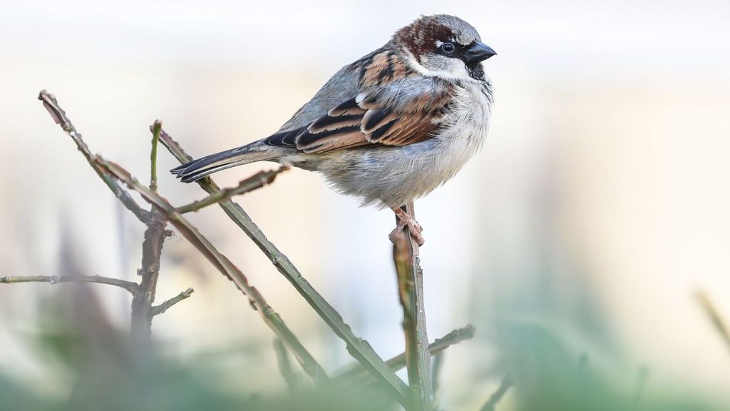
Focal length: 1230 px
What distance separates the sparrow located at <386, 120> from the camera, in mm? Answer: about 487 mm
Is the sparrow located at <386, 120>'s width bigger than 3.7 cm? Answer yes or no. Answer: yes
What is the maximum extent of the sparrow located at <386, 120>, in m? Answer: about 0.135 m
